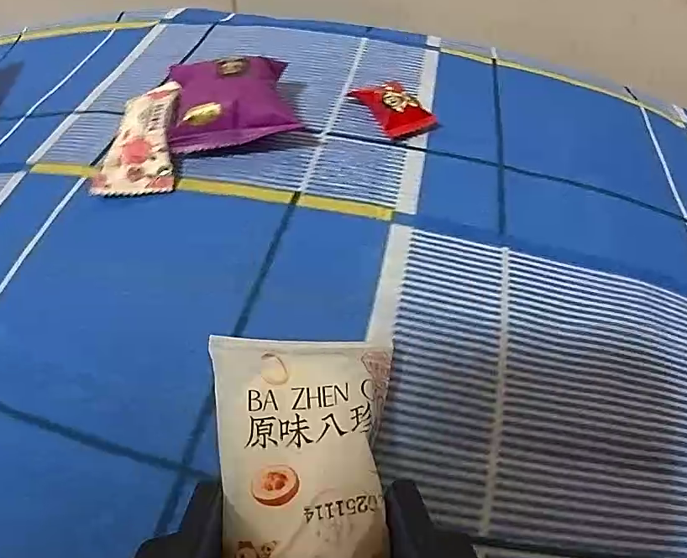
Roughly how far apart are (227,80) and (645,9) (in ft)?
0.986

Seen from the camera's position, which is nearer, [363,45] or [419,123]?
[419,123]

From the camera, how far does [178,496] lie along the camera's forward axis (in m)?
0.120

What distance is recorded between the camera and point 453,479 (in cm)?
12.8

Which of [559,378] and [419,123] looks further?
[419,123]

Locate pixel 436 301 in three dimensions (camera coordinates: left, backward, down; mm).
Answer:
(-30, -167, 7)

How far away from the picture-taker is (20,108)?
0.254 metres

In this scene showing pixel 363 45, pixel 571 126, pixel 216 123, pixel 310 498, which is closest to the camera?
pixel 310 498

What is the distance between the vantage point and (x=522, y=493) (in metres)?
0.125

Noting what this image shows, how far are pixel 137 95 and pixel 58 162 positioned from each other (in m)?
0.062

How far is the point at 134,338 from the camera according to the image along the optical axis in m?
0.152

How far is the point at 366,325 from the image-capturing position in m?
0.159

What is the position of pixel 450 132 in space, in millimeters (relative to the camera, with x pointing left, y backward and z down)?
(-51, -236, -71)

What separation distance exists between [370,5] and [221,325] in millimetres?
291

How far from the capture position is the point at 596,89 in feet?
0.932

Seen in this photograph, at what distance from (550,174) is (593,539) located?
0.158 m

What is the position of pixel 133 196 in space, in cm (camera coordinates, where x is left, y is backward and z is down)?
(8.4, -19.6, -3.5)

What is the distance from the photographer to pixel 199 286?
16.7 cm

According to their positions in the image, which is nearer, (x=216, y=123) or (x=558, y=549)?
(x=558, y=549)

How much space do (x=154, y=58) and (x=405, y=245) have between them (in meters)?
0.205

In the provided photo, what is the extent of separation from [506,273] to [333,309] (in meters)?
0.064

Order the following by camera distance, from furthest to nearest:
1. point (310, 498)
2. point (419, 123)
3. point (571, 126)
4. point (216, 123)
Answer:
point (571, 126)
point (419, 123)
point (216, 123)
point (310, 498)

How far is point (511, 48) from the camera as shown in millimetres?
343
